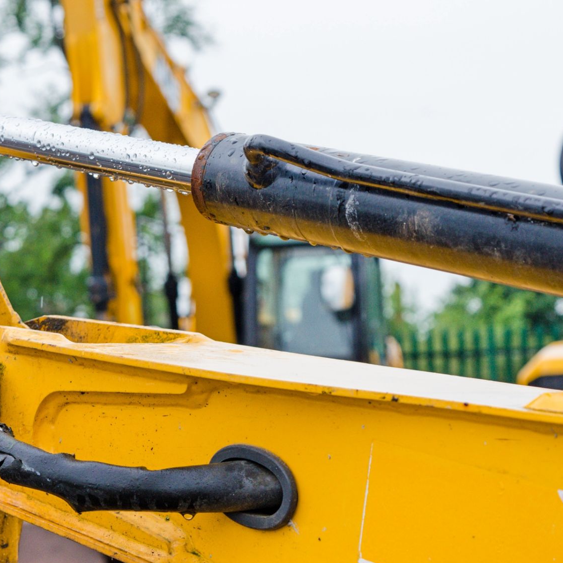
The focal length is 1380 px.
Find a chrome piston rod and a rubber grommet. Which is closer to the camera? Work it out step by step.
Chrome piston rod: pixel (56, 143), depth ≈ 108.8 cm
Rubber grommet: pixel (278, 474), depth ≈ 93.4 cm
Depths: 93.4 < 108.8
Closer: rubber grommet
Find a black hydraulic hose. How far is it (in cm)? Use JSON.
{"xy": [127, 478], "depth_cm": 92.4}
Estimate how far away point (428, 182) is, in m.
0.883
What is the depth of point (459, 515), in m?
0.868
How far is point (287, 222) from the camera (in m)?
0.941
